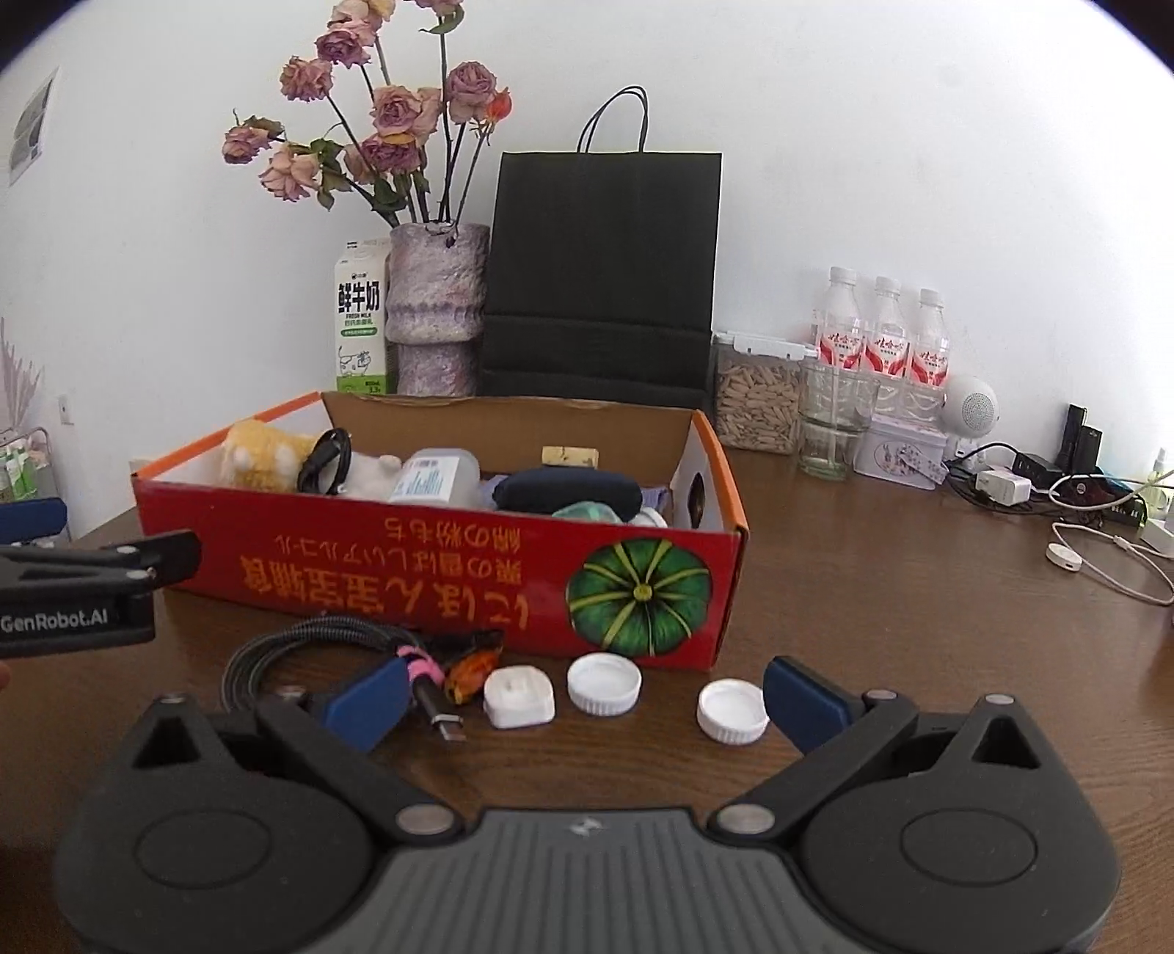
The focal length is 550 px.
Q1. how wide would u say the white square adapter is
Report lengths in m. Number only.
A1. 0.029

Q2. Seen from the camera, which is farther off, the red cardboard box or the seed jar?
A2. seed jar

Q3. Which is closer to the camera if you compare the black paper bag and the milk carton?
A3. black paper bag

Q4. How far into the scene is the dark blue pouch, counting from the camera? Report lengths in m. Number only.
A4. 0.266

